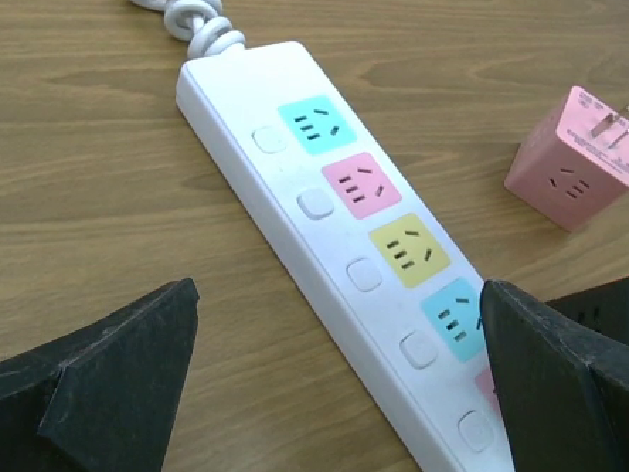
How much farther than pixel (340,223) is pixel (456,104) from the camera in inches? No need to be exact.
5 inches
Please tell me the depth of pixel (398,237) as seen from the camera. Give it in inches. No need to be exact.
11 inches
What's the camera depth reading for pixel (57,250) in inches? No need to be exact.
10 inches
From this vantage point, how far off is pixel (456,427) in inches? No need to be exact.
9 inches
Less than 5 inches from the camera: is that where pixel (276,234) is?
No
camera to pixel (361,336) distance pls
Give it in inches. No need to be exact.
10 inches
